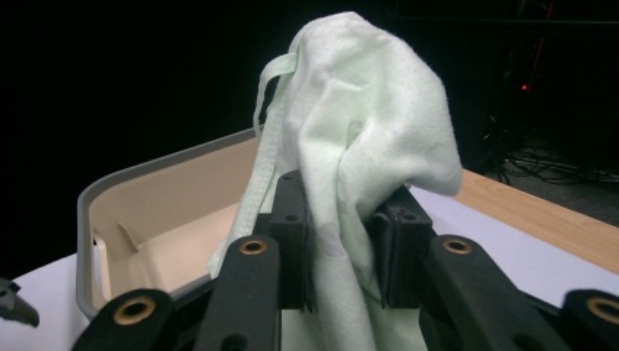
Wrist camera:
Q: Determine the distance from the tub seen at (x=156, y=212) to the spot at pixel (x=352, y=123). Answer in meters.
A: Looks like 0.322 meters.
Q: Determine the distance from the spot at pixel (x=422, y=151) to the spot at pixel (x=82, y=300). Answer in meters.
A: Looks like 0.209 meters.
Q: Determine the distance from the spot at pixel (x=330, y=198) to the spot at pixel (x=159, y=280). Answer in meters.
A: Looks like 0.286 meters.
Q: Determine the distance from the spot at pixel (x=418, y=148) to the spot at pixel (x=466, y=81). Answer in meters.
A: Looks like 1.462 meters.
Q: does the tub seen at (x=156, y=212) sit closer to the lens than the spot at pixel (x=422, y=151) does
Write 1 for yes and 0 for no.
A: 0
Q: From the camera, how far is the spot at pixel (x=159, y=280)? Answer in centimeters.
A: The depth is 30.7 centimeters.
